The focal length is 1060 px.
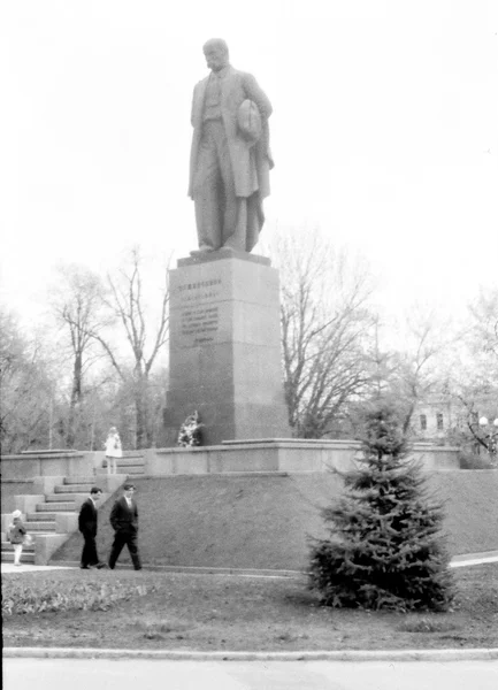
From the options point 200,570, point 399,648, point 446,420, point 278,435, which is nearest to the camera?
point 399,648

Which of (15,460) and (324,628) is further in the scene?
(15,460)

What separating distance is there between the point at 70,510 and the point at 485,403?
28.6 m

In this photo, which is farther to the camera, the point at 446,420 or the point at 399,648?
the point at 446,420

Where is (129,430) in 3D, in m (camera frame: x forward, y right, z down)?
(50.25, -5.66, 4.05)

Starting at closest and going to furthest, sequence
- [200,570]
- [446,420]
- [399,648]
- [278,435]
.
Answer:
[399,648] → [200,570] → [278,435] → [446,420]

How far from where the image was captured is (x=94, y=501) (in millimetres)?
19922

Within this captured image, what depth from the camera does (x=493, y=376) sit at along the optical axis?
46.8 metres

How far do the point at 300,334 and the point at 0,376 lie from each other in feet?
48.8

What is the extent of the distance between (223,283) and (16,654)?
48.2ft

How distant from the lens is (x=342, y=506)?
472 inches

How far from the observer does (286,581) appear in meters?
14.3

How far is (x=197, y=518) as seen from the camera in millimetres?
18328

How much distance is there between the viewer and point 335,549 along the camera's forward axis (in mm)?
11734

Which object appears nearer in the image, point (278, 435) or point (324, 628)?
point (324, 628)

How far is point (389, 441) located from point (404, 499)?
0.68m

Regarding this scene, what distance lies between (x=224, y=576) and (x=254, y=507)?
2.69 meters

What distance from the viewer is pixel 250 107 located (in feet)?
76.9

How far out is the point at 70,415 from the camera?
43.2 m

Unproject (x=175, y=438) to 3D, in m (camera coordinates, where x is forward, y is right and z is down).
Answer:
(22.95, -1.59, 2.02)

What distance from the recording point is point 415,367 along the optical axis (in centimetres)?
5056

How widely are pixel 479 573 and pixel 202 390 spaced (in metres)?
8.91

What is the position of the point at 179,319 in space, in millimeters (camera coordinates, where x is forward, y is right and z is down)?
(23641, -1535, -576)
